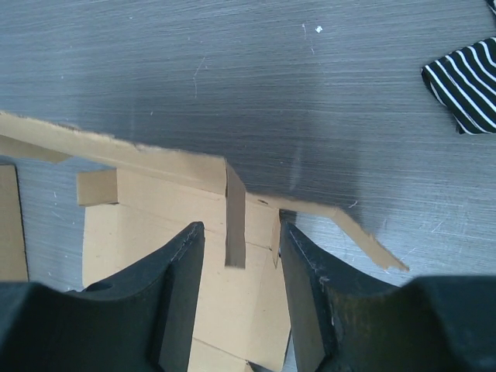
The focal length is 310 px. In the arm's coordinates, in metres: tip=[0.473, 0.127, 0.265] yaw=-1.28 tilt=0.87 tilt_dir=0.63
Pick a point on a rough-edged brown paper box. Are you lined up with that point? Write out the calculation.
Rough-edged brown paper box: pixel (159, 190)
Going straight down, the gripper lands at: (316, 190)
Error right in the image ≈ -0.220 m
Error up in the image ≈ -0.003 m
Image right, in the arm's axes = (cos(yaw), sin(yaw)) = (cos(-1.28), sin(-1.28)) = (0.287, -0.958)
Image up, in the arm's axes = (-sin(yaw), cos(yaw)) = (0.958, 0.287)
Move = error right × image right + error up × image up = -0.220 × (0.287, -0.958) + (-0.003) × (0.958, 0.287) = (-0.066, 0.210) m
Goal = tip + move = (0.473, 0.127) + (-0.066, 0.210) = (0.407, 0.337) m
Length of the move = √((-0.066)² + 0.210²) = 0.220 m
Lined up (within 0.02 m)? 0.220 ≥ 0.02, so no
